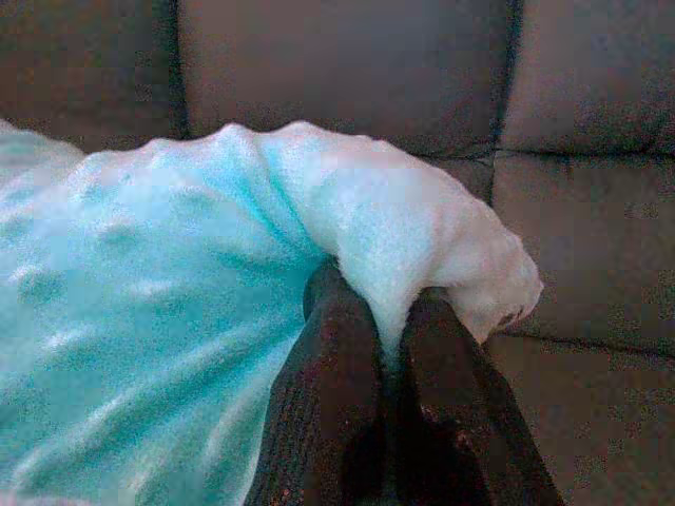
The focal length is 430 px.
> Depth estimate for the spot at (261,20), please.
around 59.4 cm
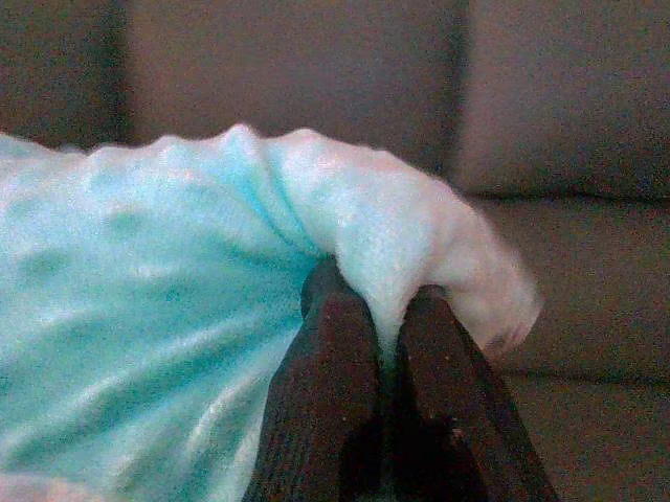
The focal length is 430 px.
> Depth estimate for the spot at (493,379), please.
around 6.6 cm
